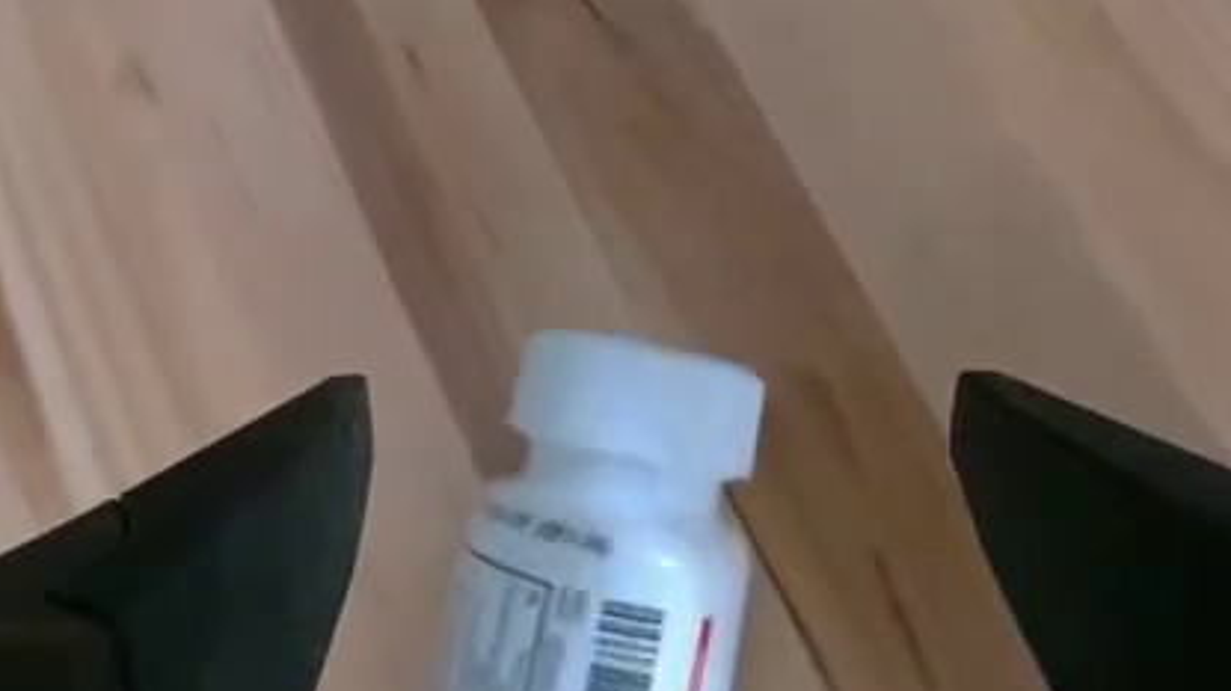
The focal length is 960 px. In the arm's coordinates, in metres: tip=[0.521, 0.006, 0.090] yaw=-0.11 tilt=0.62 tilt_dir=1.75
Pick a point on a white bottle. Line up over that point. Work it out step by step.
White bottle: at (612, 559)
Going straight down, the gripper lands at: (709, 426)
Gap right in the image ≈ -0.015 m
Gap up in the image ≈ -0.020 m
Image right, in the arm's axes = (cos(yaw), sin(yaw)) = (cos(-0.11), sin(-0.11)) = (0.994, -0.110)
Image up, in the arm's axes = (-sin(yaw), cos(yaw)) = (0.110, 0.994)
Move = gap right * image right + gap up * image up = -0.015 * (0.994, -0.110) + (-0.020) * (0.110, 0.994) = (-0.017, -0.018) m
Goal = tip + move = (0.521, 0.006) + (-0.017, -0.018) = (0.504, -0.012) m
Length of the move = sqrt((-0.017)^2 + (-0.018)^2) = 0.025 m
Lined up before moving (within 0.02 m)? 0.025 >= 0.02, so no
